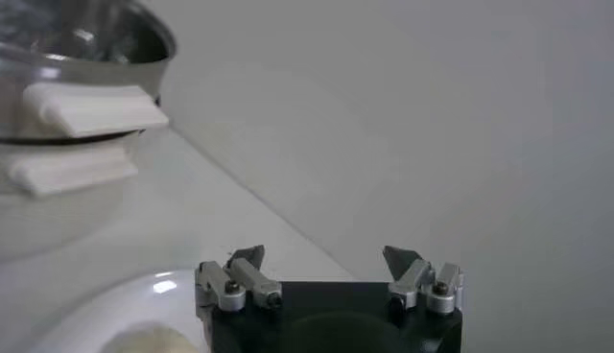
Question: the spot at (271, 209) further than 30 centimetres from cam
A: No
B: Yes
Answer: B

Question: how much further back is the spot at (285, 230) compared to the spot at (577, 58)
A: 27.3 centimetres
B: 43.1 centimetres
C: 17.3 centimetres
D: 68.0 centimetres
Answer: C

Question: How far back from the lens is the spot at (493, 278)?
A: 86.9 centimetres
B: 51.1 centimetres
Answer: B

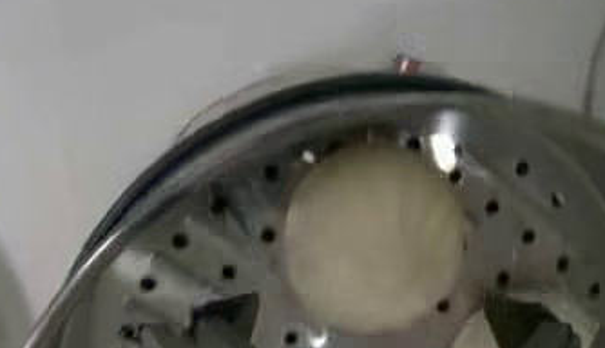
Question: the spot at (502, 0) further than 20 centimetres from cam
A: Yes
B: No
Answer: A

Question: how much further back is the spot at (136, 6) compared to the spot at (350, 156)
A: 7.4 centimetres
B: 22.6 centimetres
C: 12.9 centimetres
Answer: C

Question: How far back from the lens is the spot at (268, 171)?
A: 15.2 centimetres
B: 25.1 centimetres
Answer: B

